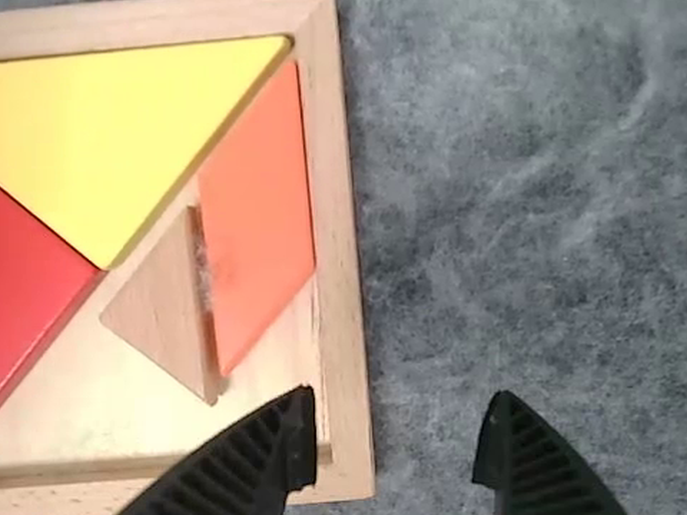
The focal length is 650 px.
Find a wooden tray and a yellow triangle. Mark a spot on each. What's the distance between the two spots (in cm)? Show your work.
Wooden tray: pixel (32, 471), depth: about 17.4 cm
Yellow triangle: pixel (89, 135), depth: about 15.7 cm
Gap across the image: about 8.8 cm
Depth gap = 17.4 - 15.7 = 1.7 cm
Distance = sqrt(gap across the image^2 + depth gap^2) = sqrt(8.8^2 + 1.7^2) = 9.0 cm
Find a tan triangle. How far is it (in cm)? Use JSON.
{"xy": [156, 312], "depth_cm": 16.4}
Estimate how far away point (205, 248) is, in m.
0.164
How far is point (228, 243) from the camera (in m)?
0.161
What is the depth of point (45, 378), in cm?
17.0
